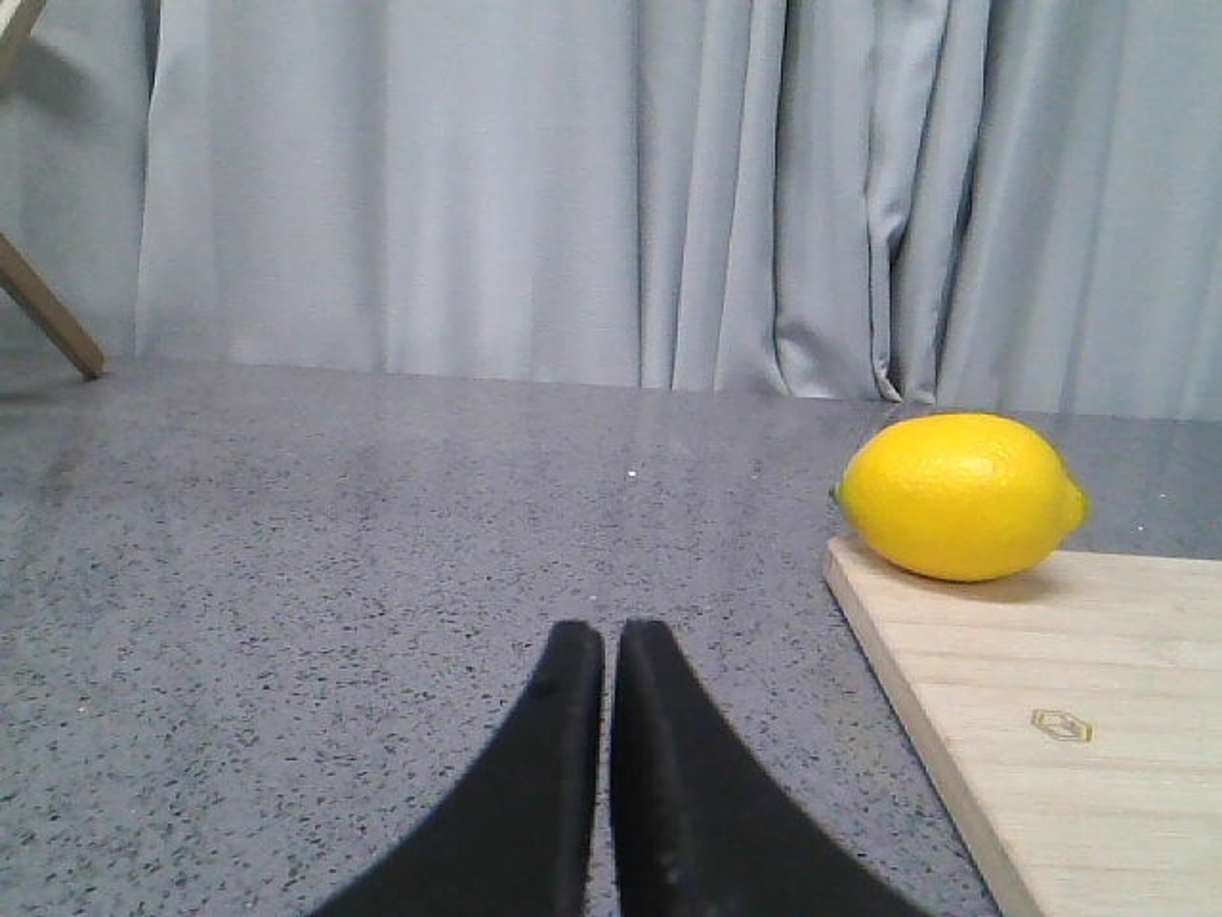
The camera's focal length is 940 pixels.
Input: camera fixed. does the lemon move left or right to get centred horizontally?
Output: left
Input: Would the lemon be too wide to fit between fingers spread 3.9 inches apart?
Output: no
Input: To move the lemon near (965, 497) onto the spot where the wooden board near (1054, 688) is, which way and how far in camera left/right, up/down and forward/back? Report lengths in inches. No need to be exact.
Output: right by 1 inch, then down by 2 inches, then back by 2 inches
